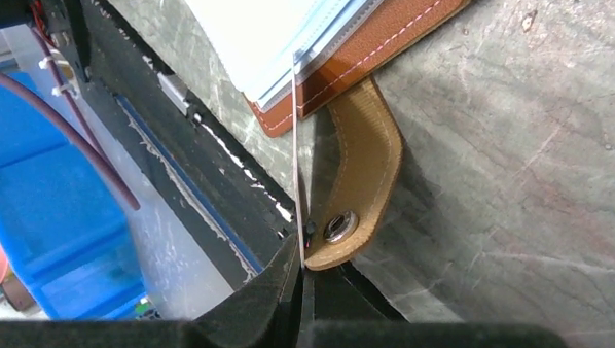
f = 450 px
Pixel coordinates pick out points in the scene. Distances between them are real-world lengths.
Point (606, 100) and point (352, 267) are 10.9 cm apart.
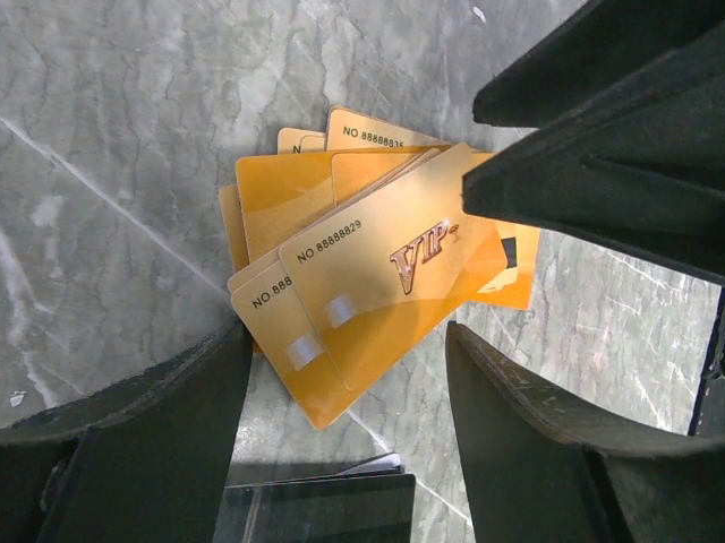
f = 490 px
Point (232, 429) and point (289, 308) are 3.7 cm apart.
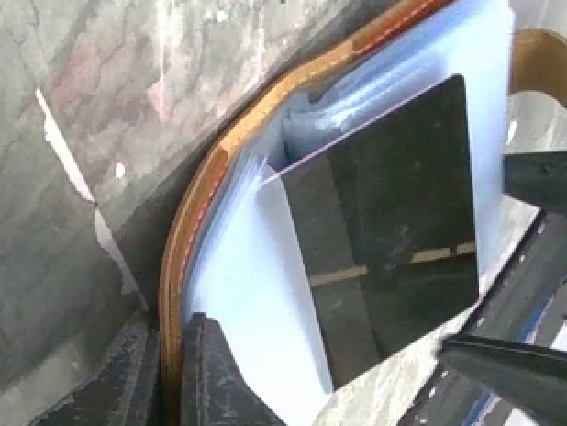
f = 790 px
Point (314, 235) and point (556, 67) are 14.1 cm apart.
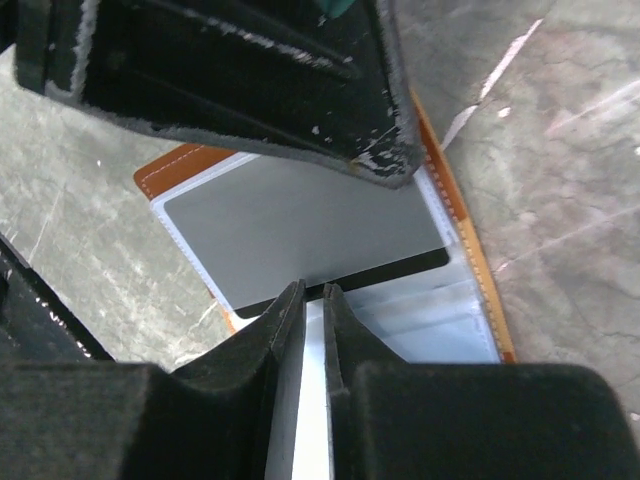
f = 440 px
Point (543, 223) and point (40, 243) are 23.9 cm apart.
